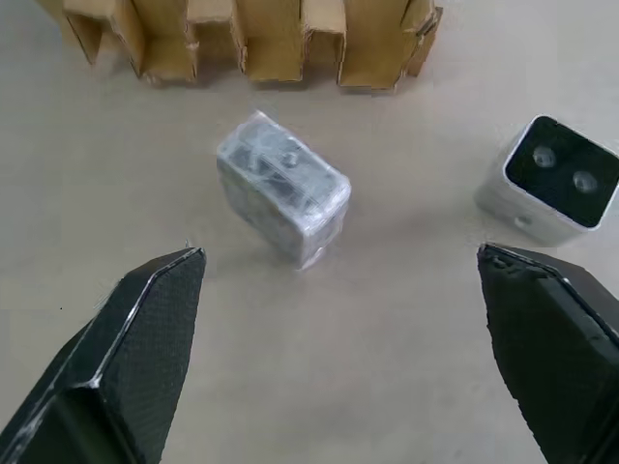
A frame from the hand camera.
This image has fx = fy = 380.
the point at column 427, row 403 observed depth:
128 millimetres
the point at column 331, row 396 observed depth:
131 millimetres
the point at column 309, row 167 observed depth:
131 millimetres
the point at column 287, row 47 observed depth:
169 millimetres
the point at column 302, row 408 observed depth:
128 millimetres
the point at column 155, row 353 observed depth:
70 millimetres
